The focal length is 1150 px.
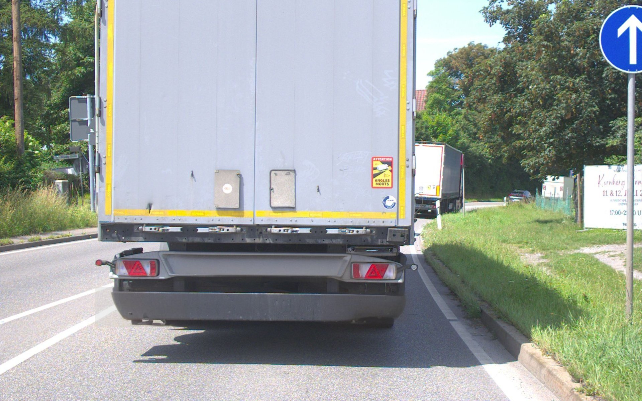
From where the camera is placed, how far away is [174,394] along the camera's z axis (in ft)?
26.9

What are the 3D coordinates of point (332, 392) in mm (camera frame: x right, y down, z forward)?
(103, 1436, 8445)

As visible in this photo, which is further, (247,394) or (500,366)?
(500,366)

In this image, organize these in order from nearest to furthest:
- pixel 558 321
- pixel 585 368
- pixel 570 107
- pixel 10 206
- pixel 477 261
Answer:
1. pixel 585 368
2. pixel 558 321
3. pixel 477 261
4. pixel 10 206
5. pixel 570 107

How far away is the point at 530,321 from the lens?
35.0 feet

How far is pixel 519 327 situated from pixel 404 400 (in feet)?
10.0

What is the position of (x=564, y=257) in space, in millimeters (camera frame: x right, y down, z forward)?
(5407, 1342, 25166)

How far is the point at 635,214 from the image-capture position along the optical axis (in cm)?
3138

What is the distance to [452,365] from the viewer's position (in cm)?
960

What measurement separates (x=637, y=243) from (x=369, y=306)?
20887 mm

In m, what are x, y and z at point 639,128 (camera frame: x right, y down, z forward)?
(9.63, -2.02, 34.43)

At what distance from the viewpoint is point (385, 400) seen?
28.7 feet

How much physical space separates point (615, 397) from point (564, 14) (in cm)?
3068

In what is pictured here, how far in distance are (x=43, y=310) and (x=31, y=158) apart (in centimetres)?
2101

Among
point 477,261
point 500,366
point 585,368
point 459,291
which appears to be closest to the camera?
point 585,368

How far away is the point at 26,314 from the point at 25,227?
15.6 metres

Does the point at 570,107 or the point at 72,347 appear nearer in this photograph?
the point at 72,347

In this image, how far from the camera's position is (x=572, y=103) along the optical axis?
3430cm

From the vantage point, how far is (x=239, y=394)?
332 inches

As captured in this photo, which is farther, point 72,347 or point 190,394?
point 72,347

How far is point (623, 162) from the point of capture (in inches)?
1250

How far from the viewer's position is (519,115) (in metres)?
36.7

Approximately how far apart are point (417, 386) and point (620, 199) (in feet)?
79.9
